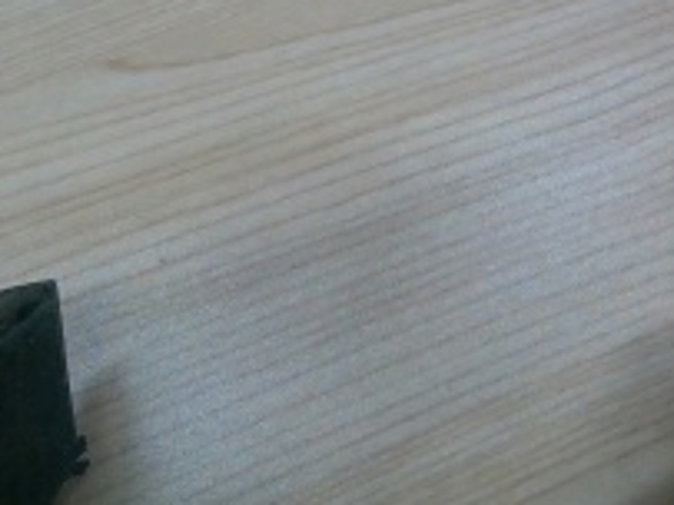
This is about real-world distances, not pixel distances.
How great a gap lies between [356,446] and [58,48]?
10.5 cm

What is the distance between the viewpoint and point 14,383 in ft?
0.275

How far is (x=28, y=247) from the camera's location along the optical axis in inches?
5.53

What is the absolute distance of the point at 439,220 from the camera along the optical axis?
0.146 metres

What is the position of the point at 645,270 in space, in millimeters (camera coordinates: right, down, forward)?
(62, 4, 144)

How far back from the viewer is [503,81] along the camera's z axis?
0.158m

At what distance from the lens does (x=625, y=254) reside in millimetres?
145

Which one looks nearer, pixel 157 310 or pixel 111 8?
pixel 157 310

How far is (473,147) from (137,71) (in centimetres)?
7.3

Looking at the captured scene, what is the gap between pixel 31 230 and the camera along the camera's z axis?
142mm

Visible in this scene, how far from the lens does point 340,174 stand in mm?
148

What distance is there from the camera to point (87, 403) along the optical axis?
0.430 feet

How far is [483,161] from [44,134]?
0.090 meters

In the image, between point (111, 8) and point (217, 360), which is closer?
point (217, 360)

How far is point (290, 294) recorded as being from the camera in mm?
139

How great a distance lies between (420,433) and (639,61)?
9.6 cm

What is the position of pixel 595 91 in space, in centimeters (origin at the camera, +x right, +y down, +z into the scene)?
(5.6, -3.5, 15.8)

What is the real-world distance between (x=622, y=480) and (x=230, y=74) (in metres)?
0.112

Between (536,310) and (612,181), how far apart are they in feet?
0.110

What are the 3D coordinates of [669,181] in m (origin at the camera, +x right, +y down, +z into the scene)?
(0.069, -0.015, 0.151)
